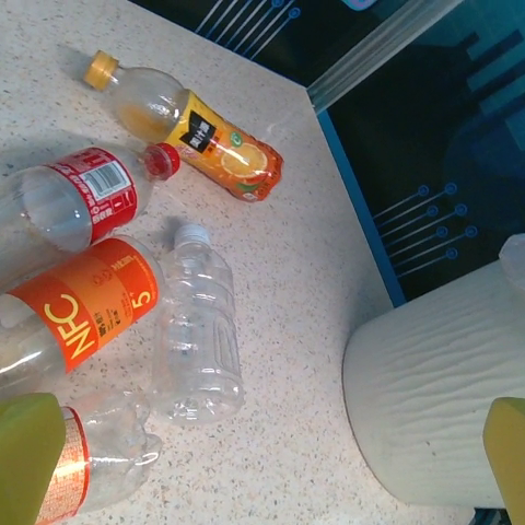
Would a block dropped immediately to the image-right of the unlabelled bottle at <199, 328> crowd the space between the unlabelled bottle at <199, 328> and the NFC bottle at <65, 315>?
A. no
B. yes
A.
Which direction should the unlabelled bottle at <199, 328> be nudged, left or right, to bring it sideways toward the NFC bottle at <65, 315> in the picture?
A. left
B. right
A.
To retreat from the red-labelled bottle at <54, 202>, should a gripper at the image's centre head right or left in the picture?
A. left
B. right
B.
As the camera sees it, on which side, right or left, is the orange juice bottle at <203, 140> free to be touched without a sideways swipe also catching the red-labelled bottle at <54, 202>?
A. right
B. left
A.
